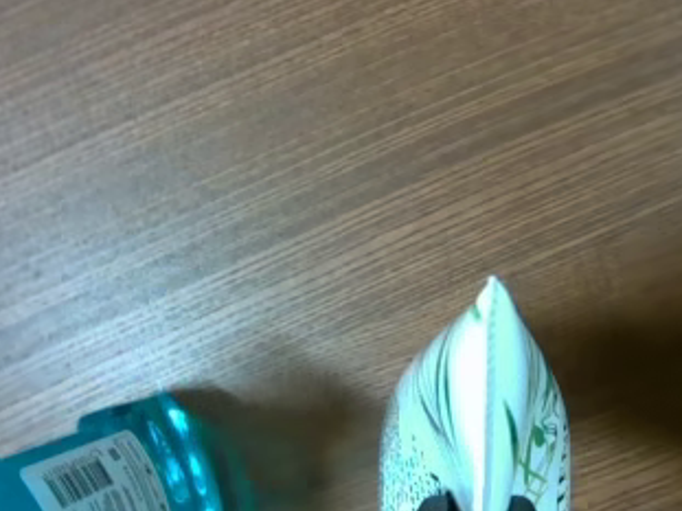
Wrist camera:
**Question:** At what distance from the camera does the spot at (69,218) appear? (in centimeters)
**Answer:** Approximately 29.9 cm.

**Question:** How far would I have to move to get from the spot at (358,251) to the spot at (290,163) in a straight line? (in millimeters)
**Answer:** That's roughly 43 mm.

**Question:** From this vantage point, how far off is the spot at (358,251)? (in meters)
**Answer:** Roughly 0.275 m.

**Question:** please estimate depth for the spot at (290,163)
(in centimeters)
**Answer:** 28.2 cm or so.

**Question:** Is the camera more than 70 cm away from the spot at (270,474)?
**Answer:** no

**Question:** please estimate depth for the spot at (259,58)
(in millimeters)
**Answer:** 287 mm or so.

